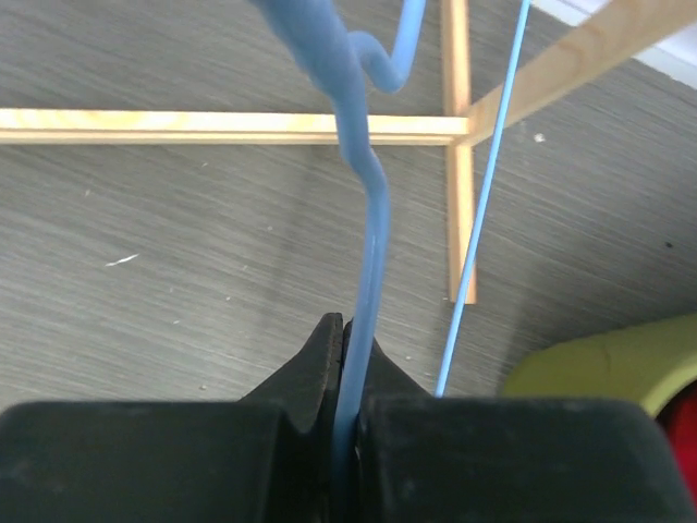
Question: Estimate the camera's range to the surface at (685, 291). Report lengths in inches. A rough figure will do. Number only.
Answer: 17

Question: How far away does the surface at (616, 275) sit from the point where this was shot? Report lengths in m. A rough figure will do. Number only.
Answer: 0.42

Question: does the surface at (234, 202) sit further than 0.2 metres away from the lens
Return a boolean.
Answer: True

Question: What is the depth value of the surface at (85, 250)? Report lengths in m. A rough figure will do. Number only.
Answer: 0.35

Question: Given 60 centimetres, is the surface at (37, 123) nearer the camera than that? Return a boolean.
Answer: True

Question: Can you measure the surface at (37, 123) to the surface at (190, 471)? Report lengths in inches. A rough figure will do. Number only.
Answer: 14

